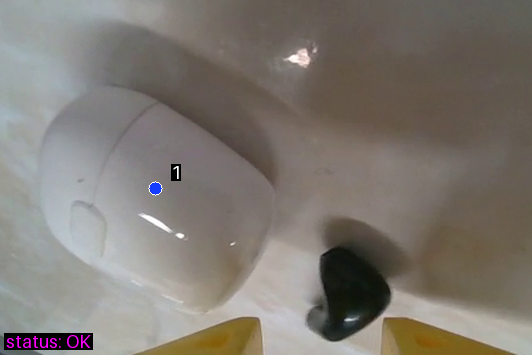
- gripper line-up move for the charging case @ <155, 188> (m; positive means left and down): 0.03, -0.03
